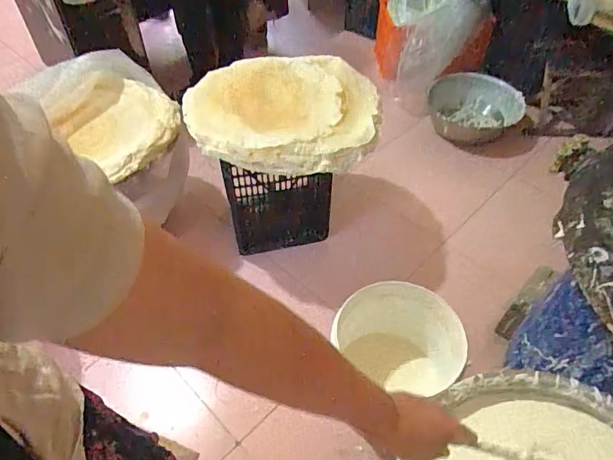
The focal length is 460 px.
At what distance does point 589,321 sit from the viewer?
0.776m

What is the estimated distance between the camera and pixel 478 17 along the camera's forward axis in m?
2.185

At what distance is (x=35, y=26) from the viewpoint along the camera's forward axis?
1643mm

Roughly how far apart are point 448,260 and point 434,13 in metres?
1.162

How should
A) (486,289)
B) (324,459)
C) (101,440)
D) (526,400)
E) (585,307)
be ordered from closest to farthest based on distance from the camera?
(101,440)
(526,400)
(585,307)
(324,459)
(486,289)

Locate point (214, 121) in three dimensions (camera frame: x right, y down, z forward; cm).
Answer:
(-25.9, -30.1, 126.4)

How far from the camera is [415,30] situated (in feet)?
7.536

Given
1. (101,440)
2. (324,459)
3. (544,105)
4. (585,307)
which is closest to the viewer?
(101,440)

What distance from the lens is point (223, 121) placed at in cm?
128.8

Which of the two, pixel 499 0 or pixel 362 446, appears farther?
pixel 499 0

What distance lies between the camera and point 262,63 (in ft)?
4.699

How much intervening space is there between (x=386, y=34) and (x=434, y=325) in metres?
1.803

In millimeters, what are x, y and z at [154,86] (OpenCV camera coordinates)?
(-507, -476, 1506)

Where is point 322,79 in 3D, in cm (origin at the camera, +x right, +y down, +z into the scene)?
(4.5, -45.9, 141.5)

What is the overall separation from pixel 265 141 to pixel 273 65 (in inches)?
12.85

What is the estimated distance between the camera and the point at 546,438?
629 millimetres

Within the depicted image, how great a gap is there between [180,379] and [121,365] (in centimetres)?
17.3

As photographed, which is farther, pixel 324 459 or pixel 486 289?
pixel 486 289

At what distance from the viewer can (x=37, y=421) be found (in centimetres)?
43.6

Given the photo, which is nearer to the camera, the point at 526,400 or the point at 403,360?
the point at 526,400

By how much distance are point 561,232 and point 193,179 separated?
145.9 cm

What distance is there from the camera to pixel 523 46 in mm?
2195

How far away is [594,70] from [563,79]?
0.114m
